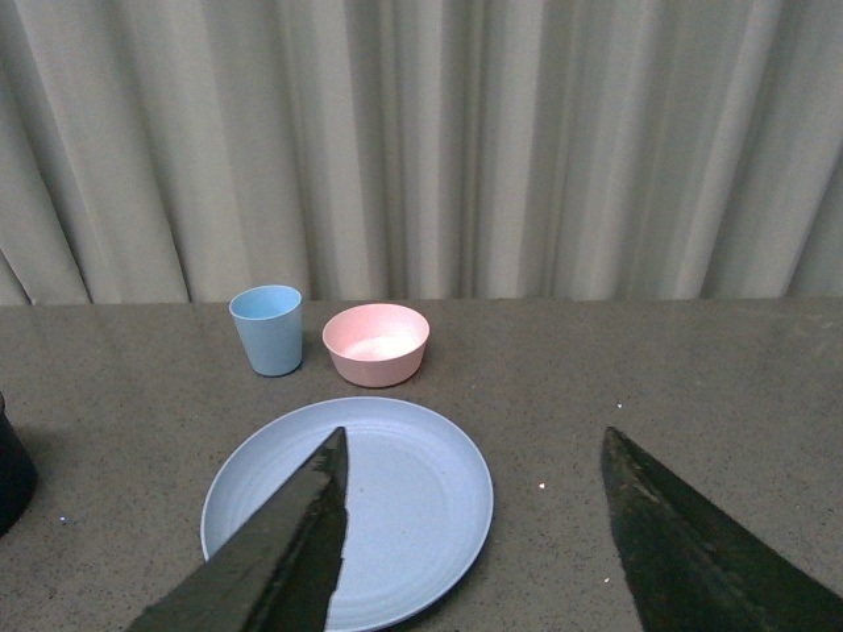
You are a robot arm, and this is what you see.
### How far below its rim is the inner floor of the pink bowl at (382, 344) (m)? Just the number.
0.04

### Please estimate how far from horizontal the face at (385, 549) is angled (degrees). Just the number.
1

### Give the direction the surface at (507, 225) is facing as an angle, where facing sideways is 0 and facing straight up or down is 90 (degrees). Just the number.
2

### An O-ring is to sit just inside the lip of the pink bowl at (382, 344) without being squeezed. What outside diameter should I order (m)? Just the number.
0.12

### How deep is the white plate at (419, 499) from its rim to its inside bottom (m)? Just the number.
0.02

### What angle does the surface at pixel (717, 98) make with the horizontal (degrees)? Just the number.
88

